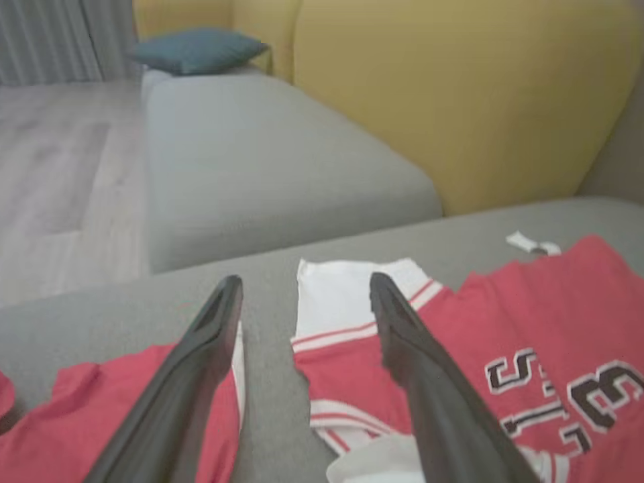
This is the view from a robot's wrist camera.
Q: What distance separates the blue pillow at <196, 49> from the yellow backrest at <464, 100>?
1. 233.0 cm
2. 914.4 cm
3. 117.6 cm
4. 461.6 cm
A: 3.
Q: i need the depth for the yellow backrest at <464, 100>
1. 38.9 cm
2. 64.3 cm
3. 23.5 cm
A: 2.
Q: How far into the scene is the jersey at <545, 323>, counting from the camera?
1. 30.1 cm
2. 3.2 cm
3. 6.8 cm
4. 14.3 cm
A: 1.
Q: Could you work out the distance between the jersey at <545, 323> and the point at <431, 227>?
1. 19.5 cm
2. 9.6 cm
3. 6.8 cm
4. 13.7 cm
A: 1.
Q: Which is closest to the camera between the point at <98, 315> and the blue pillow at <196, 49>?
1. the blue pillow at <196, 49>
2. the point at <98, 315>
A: 2.
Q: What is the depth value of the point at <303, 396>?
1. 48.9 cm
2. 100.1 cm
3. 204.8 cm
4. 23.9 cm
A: 4.
